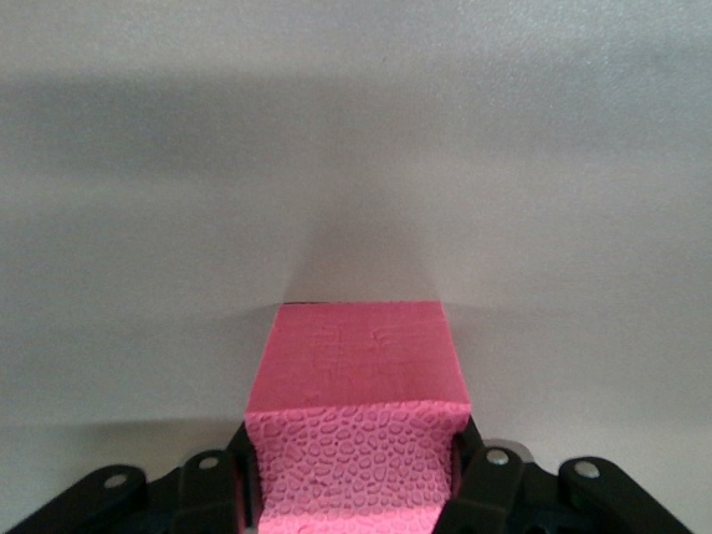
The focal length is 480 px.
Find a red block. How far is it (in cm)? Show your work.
Location: (358, 409)
Edges: (245, 419), (467, 416)
Size in pixels = √((467 - 245)² + (419 - 416)²) = 222 px
True size ≈ 5.7 cm
Depth = focal length · true size / size in pixels = 480 · 5.7 / 222 = 12.3 cm
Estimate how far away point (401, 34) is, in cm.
14.5
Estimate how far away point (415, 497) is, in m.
0.13
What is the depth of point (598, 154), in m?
0.16
